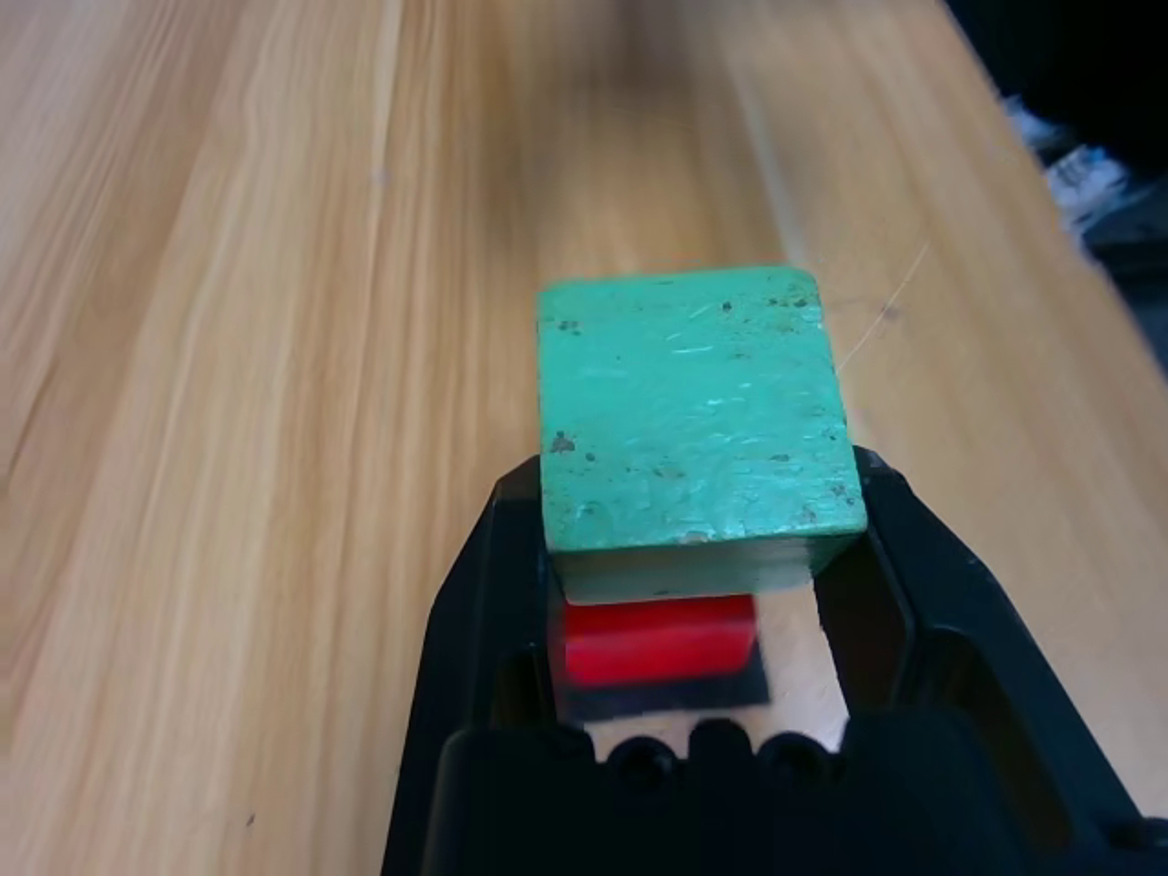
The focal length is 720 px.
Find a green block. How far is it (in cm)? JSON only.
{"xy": [699, 475], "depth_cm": 8.9}
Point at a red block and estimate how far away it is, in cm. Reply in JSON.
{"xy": [670, 639], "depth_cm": 13.7}
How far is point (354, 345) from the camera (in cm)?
22.9
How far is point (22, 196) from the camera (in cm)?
28.2
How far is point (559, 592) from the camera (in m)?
0.102
